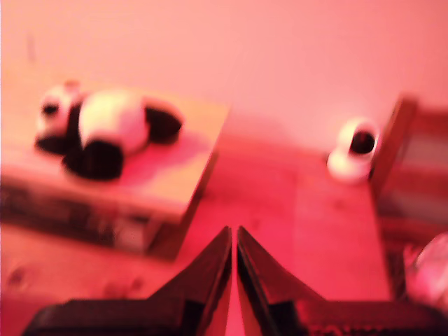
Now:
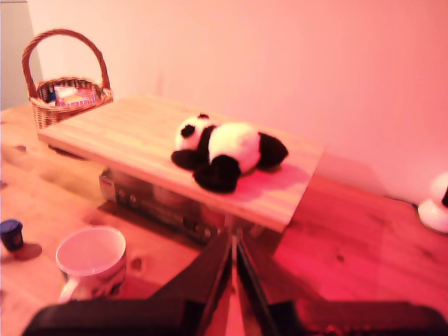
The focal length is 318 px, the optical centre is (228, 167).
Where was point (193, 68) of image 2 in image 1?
[68, 24]
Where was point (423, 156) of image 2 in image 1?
[328, 106]
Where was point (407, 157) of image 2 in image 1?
[313, 108]
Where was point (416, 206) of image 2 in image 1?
[326, 157]
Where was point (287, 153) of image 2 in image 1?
[182, 122]
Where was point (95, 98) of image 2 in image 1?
out of view
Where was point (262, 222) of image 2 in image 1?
[158, 207]
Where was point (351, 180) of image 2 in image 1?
[264, 138]
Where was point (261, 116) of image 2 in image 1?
[160, 77]
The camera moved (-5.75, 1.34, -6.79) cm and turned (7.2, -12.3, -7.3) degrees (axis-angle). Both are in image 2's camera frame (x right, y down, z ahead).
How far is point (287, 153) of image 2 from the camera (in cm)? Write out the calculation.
Match in image 1: (182, 122)
Lens distortion: small
Without the rotation = (182, 122) rotated by (-7.2, 12.3, 7.3) degrees = (254, 161)
Parallax in x = 254 - 287 = -33 px
Pixels from centre = 254 - 228 = 26 px
Depth = (focal length * move right - pixels from centre * move ahead) / parallax = (318 * (-5.75) - 26 * (-6.79)) / (-33) = (-1828.5 - (-176.54)) / (-33) = -1651.96 / (-33) = 50.1 cm
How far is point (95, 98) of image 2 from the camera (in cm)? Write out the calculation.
Match in image 1: out of view, so can't triangulate
Estimated depth: about 83.8 cm
